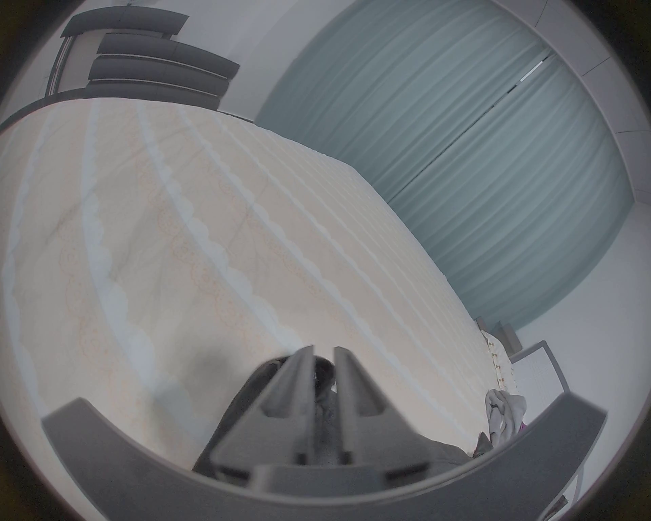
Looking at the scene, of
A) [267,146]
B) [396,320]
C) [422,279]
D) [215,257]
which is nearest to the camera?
[215,257]

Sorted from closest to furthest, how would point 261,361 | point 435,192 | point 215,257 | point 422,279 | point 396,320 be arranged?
point 261,361 → point 215,257 → point 396,320 → point 422,279 → point 435,192

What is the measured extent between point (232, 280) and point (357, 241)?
0.232m

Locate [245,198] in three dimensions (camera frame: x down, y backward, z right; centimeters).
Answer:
(-6.9, -18.1, -8.9)

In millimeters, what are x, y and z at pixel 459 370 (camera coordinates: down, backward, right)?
(250, -297, 305)

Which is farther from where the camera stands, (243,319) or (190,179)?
(190,179)

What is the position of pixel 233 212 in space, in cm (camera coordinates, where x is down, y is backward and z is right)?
(-4.8, -15.8, -9.0)

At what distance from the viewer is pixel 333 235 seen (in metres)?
0.262

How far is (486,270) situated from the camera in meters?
1.082

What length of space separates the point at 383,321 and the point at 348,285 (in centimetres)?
6.7

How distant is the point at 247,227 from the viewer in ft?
0.521

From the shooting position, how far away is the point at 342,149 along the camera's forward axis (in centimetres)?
125.0

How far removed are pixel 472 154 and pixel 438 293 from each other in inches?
42.98

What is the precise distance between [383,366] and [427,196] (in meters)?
1.279

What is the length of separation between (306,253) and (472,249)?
4.721 feet

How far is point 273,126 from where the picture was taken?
145.9 cm

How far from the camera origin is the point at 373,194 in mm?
790

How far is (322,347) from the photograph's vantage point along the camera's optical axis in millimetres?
135

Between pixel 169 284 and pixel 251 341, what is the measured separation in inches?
2.50

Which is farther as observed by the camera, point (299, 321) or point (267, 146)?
point (267, 146)

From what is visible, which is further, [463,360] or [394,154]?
[394,154]

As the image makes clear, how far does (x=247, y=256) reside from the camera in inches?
5.51

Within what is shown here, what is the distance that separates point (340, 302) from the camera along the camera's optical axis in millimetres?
182
